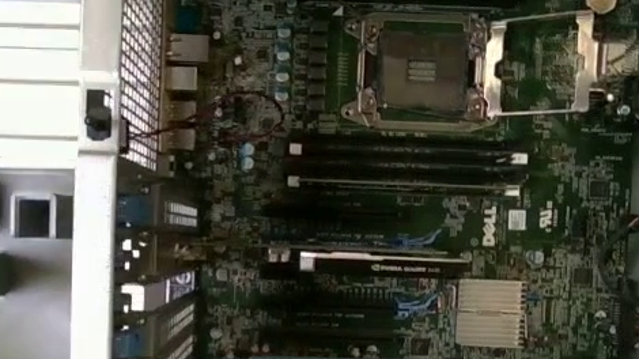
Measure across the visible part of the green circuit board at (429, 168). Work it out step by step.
True span ≈ 29.6 cm
Opposite edges: (188, 168), (631, 168)
Apparent span = 631 - 188 = 443 px
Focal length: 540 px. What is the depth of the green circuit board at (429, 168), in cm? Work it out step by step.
Depth = focal length * true span / apparent span = 540 * 29.6 / 443 = 36.1 cm
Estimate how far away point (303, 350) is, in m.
0.360
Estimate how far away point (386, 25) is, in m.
0.353
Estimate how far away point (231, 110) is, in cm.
35.6
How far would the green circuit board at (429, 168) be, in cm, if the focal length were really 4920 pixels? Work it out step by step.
Depth = focal length * true span / apparent span = 4920 * 29.6 / 443 = 328.7 cm
